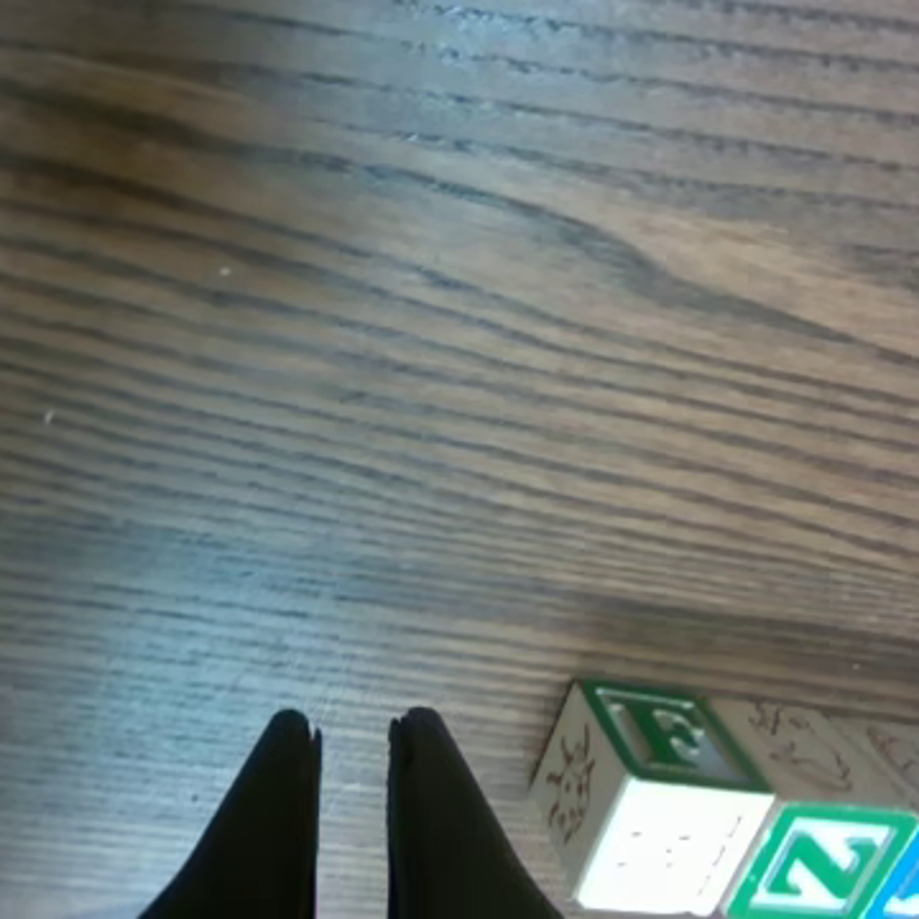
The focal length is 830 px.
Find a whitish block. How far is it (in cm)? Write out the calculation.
Pixel: (654, 800)
Endpoints: (532, 786), (762, 817)
Apparent size = √((762 − 532)² + (817 − 786)²) = 232 px
True size ≈ 4.4 cm
Depth = focal length × true size ÷ apparent size = 830 × 4.4 ÷ 232 = 15.7 cm
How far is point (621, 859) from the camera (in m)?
0.15
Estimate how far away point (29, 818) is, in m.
0.17
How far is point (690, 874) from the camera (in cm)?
15.3
